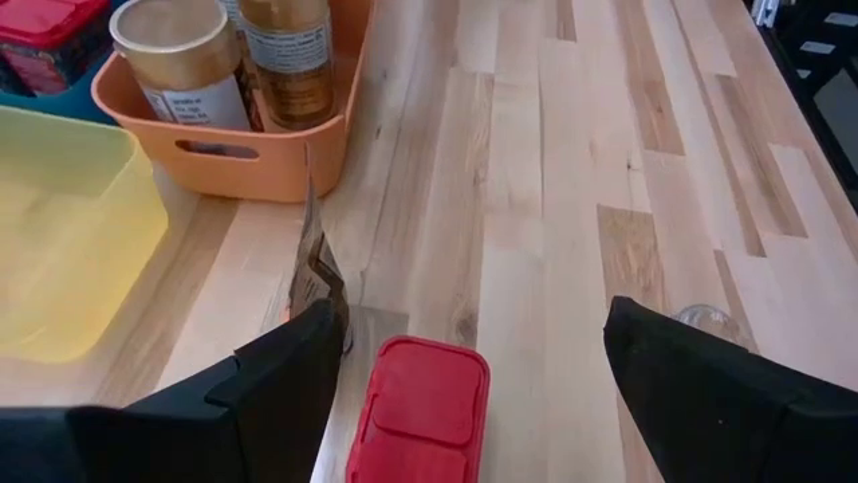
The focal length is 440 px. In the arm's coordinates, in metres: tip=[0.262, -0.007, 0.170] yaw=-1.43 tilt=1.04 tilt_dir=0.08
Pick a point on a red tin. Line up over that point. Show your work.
Red tin: at (418, 411)
Going straight down, the gripper lands at: (440, 419)
Error right in the picture ≈ -0.008 m
Error up in the picture ≈ 0.003 m
Picture right, in the arm's axes = (cos(yaw), sin(yaw)) = (cos(-1.43), sin(-1.43)) = (0.140, -0.990)
Picture up, in the arm's axes = (-sin(yaw), cos(yaw)) = (0.990, 0.140)
Move = error right × picture right + error up × picture up = -0.008 × (0.140, -0.990) + 0.003 × (0.990, 0.140) = (0.002, 0.008) m
New position = tip + move = (0.262, -0.007) + (0.002, 0.008) = (0.264, 0.001) m
Length of the move = √(0.002² + 0.008²) = 0.008 m
Lined up to begin with (within 0.02 m)? 0.008 < 0.02, so yes
